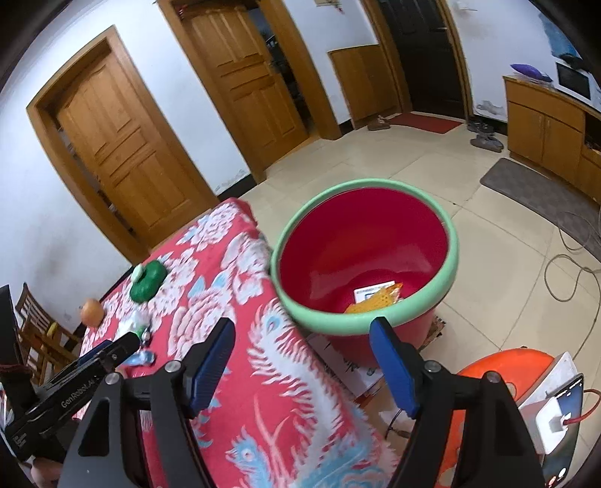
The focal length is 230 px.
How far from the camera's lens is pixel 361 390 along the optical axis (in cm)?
36.9

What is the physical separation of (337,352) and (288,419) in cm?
31.3

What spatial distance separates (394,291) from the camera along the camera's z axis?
41.5 cm

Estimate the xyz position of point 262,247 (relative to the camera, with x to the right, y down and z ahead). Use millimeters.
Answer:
(-57, -19, 332)

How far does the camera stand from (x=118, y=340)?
14.4 centimetres

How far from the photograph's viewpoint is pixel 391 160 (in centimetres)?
141.0

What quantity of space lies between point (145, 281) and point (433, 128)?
2267mm

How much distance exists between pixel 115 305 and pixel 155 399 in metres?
0.520

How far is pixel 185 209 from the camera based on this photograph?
1903 millimetres

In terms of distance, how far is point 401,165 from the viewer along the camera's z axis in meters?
1.323

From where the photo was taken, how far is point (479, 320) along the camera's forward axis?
569 mm

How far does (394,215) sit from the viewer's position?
0.343 m

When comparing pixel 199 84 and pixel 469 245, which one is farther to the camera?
pixel 199 84

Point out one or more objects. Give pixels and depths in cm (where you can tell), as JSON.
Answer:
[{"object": "wooden chair", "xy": [33, 327]}, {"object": "orange stool", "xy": [499, 364]}, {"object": "orange wrapper", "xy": [375, 300], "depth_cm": 41.5}]

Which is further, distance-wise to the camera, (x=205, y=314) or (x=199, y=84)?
(x=199, y=84)

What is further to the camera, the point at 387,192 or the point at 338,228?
the point at 338,228

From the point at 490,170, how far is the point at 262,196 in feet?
5.393

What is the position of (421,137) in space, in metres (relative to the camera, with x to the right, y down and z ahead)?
(0.993, -1.024, 1.523)
